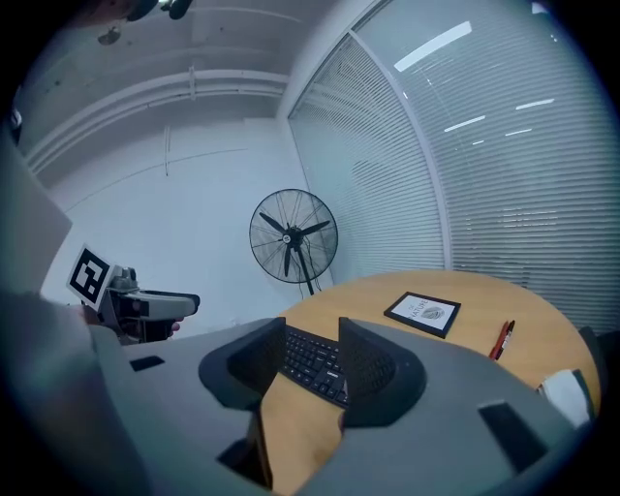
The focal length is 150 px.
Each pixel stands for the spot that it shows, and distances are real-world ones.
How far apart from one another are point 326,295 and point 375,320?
11.61 inches

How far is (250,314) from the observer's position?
1.361 meters

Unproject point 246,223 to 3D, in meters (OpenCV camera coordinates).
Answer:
(-0.650, -0.236, 1.358)

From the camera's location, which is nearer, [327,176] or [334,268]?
[327,176]

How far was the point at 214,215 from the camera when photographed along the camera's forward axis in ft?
4.033

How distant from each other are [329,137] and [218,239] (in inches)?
52.06

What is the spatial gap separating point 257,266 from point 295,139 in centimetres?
139.8

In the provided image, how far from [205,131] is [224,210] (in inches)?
39.18

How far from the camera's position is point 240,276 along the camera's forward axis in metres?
1.333

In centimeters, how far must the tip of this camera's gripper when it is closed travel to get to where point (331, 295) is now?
60.4

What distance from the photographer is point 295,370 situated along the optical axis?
0.292 metres

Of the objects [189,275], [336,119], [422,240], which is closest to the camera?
[422,240]

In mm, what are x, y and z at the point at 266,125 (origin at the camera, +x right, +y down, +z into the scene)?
(-560, -1487, 1443)

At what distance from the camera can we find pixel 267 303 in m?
1.445

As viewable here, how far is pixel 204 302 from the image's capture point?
3.837ft

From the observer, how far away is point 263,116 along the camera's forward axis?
1.434 metres

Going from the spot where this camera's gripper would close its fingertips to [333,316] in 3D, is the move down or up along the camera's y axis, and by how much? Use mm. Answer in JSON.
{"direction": "down", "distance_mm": 204}

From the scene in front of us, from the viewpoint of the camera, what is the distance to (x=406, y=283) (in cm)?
57.4

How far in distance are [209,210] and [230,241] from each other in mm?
361

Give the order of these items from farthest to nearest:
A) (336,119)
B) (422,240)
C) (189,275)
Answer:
(189,275) → (336,119) → (422,240)

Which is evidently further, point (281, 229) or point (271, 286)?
point (271, 286)

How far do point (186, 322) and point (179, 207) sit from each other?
110.1 cm

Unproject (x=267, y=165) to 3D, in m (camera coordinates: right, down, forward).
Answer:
(-0.490, -0.896, 1.442)

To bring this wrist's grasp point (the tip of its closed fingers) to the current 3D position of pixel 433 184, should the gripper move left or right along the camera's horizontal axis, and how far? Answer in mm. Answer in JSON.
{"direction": "right", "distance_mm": 584}

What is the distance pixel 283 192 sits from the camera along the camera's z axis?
109.6 cm

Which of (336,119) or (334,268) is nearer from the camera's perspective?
(336,119)

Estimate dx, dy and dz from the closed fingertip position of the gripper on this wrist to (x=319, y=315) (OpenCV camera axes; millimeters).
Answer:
(32, 214, 437)
